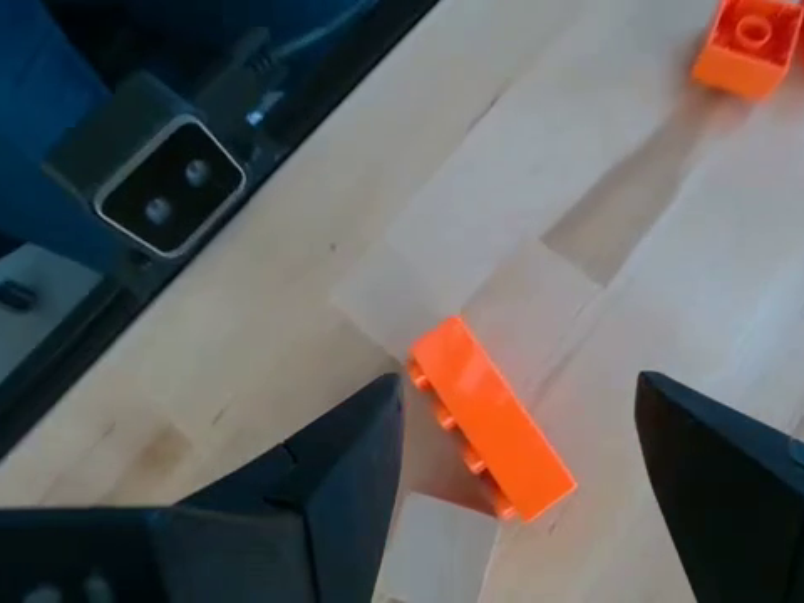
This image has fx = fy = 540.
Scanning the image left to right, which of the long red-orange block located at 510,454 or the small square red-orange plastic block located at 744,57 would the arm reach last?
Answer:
the small square red-orange plastic block
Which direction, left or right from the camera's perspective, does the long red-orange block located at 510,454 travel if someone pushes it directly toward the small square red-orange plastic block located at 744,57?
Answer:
right
